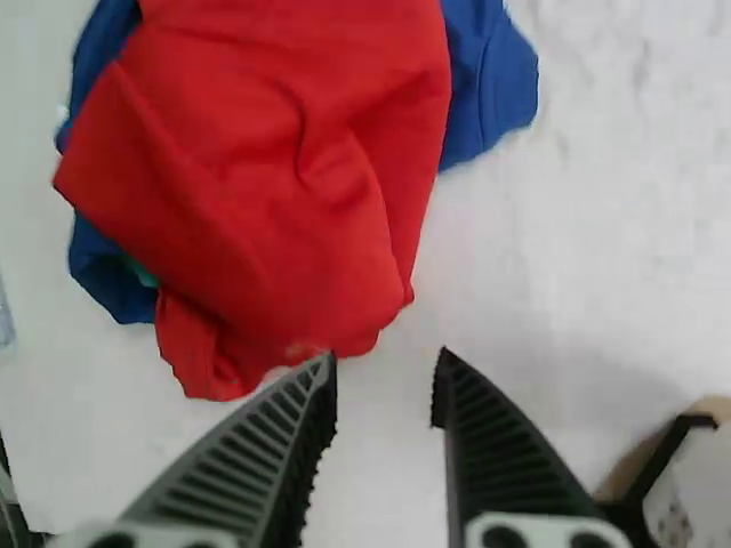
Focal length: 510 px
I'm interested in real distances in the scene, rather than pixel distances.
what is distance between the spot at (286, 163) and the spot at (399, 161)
Approximately 0.048 m
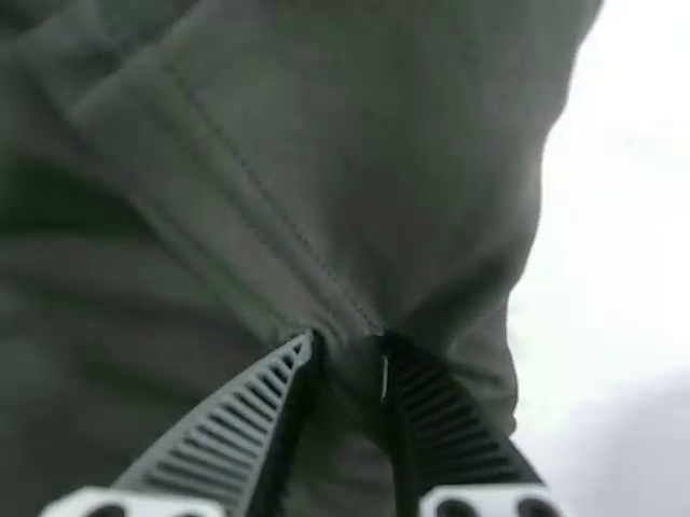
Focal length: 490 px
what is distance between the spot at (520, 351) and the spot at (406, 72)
Approximately 0.086 m
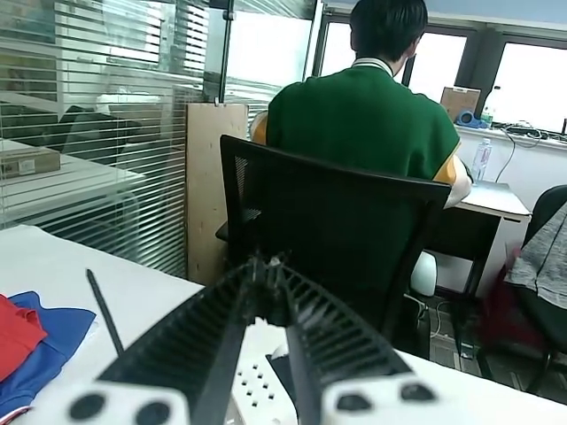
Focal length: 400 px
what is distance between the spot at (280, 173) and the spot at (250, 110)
Approximately 0.765 m
